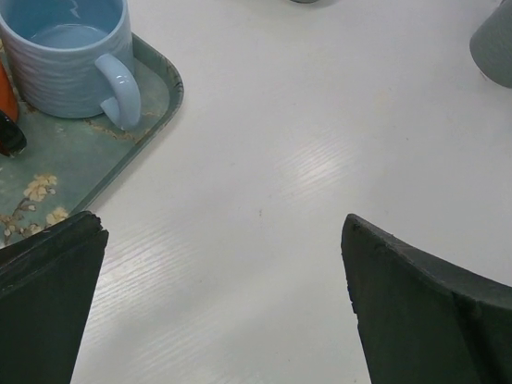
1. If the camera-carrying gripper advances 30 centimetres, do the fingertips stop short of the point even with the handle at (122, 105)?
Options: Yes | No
No
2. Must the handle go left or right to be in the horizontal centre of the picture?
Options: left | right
right
